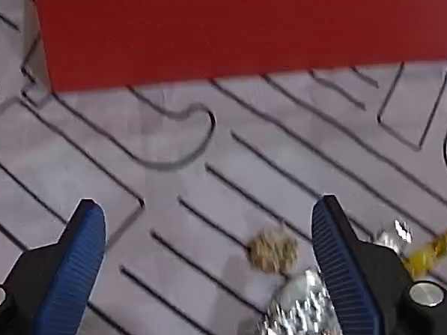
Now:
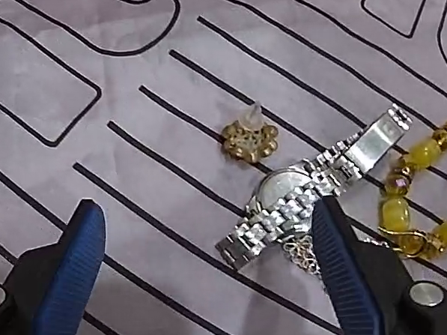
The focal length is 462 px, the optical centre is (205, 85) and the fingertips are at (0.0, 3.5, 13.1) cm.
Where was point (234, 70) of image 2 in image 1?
[262, 185]
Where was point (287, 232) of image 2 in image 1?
[301, 332]
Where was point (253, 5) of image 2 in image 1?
[280, 120]
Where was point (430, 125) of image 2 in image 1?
[431, 233]
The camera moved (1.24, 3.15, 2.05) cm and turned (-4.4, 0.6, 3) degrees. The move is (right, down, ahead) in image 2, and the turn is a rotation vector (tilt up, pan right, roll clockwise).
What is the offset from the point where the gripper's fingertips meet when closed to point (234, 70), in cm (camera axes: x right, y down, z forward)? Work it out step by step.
Match in image 1: (262, 185)
Lens distortion: small
Without the rotation = (262, 185) rotated by (4.4, -0.6, -3) degrees = (261, 145)
Shift in y = 145 - 70 = 75 px
Pixels from centre = 145 - 85 = 60 px
Depth = (focal length * move down - pixels from centre * move ahead) / shift = (462 * 3.15 - 60 * 2.05) / 75 = (1455.3 - 123) / 75 = 1332.3 / 75 = 17.8 cm
Right of the camera = (x - centre x) * depth / focal length = (234 - 205) * 17.8 / 462 = 1.1 cm
Down from the camera = (y - centre y) * depth / focal length = (70 - 85) * 17.8 / 462 = -0.6 cm
Offset = (right, down, depth) - fingertips = (1.1, -0.6, 17.8) - (0.0, 3.5, 13.1) = (1.1, -4.1, 4.7) cm
Between the fingers? no
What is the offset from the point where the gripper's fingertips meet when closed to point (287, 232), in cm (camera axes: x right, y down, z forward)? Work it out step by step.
Match in image 1: (301, 332)
Lens distortion: too large to triangulate
Depth by eye ≈ 14.0 cm
Right of the camera ≈ 2.6 cm
Down from the camera ≈ 4.7 cm
Offset = (right, down, depth) - fingertips = (2.6, 4.7, 14.0) - (0.0, 3.5, 13.1) = (2.6, 1.2, 0.9) cm
Between the fingers? maybe
